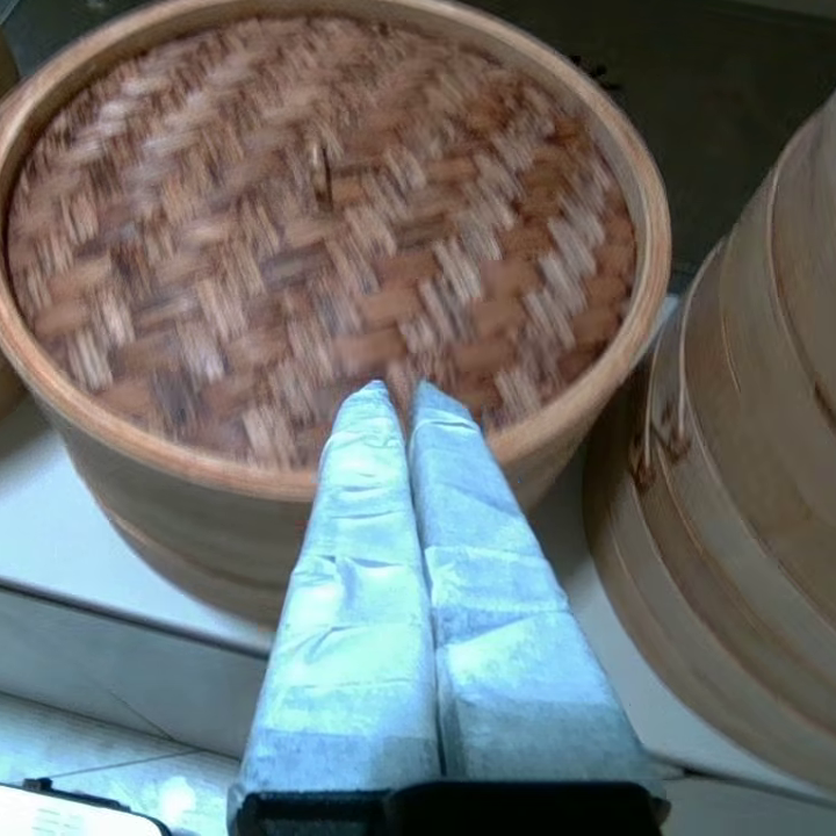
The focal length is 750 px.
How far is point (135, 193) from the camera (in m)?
0.291
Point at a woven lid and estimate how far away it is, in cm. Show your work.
Location: (318, 204)
Edges: (17, 295), (613, 175)
Size in pixels = √((613 - 17)² + (295 - 175)²) = 608 px
Physical size ≈ 24.4 cm
Distance from the camera = focal length × physical size / size in pixels = 750 × 24.4 / 608 = 30.1 cm
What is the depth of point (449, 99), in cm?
32.1
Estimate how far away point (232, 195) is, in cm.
28.6
